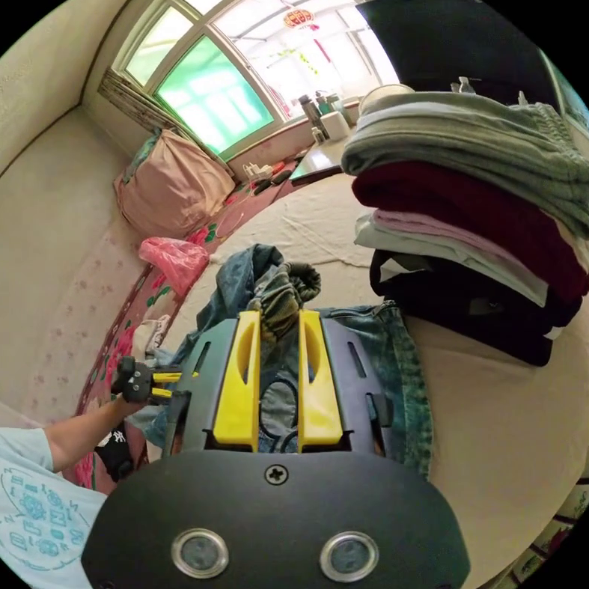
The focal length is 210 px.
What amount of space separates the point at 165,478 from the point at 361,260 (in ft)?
1.823

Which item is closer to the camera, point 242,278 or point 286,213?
point 242,278

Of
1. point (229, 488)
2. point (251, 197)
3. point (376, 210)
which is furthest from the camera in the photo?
point (251, 197)

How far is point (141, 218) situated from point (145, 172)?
63.6 cm

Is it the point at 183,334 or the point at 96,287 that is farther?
the point at 96,287

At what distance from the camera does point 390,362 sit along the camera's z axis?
0.347 meters

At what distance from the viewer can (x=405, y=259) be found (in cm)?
29.4

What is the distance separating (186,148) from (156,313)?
5.141 ft

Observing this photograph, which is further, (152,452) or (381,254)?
(152,452)

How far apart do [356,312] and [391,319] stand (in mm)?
78

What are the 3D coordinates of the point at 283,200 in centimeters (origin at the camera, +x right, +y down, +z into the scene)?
(-4.8, -45.7, 97.0)

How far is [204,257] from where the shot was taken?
3.857 feet

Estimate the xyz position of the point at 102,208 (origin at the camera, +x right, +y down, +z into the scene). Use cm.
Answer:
(-231.7, -114.4, 176.9)

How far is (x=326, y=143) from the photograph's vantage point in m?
1.161

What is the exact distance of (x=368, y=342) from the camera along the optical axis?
0.378m

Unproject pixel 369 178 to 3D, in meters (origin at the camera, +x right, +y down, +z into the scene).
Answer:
(0.104, -0.159, 0.256)

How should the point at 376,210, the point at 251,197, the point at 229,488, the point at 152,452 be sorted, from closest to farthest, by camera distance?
the point at 229,488
the point at 376,210
the point at 152,452
the point at 251,197

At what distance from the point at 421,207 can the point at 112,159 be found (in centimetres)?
334.2

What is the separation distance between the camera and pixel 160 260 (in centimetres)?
101.3

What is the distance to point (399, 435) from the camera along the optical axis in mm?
254

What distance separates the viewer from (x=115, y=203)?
190.0 cm

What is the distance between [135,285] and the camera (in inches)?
83.80

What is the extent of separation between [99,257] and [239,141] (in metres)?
2.099
